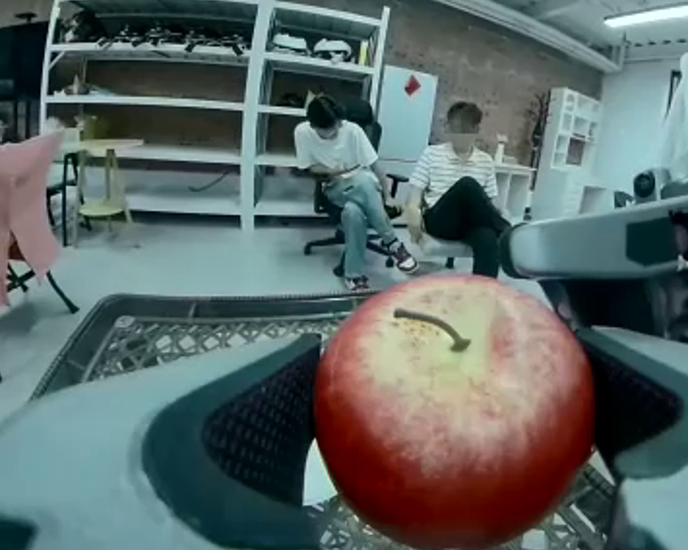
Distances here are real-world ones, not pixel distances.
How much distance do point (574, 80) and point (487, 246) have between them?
13.579 ft

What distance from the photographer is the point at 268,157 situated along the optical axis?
250.3cm

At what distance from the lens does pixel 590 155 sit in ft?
10.93

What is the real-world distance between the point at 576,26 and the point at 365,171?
397.8 centimetres

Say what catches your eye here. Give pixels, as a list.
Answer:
- apple [452,407]

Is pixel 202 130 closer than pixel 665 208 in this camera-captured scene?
No

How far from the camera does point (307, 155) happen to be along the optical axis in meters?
1.85

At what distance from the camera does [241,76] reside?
2.57 meters

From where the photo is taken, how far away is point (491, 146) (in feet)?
10.45

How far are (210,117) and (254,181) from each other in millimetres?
895

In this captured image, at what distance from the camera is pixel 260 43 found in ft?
6.28

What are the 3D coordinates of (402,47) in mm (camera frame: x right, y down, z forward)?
(474, -2459, 2547)

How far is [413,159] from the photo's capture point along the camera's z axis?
2602 mm

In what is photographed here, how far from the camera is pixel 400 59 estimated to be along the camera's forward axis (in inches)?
102.85

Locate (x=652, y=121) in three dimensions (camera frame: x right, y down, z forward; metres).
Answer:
(4.457, -2.083, 2.289)

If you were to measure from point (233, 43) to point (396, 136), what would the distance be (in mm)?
1608

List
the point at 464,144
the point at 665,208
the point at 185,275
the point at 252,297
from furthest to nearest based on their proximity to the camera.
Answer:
the point at 185,275 > the point at 464,144 > the point at 252,297 > the point at 665,208

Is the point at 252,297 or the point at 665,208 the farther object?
the point at 252,297
